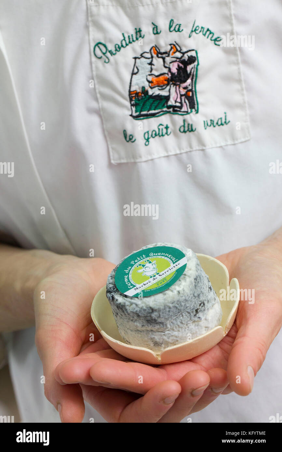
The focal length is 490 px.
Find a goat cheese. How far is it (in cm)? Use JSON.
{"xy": [167, 308], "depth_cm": 30.4}
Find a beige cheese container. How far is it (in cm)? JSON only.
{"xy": [180, 349], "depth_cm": 30.2}
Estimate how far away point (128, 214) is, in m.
0.416
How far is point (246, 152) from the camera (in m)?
0.395
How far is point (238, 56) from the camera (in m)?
0.377
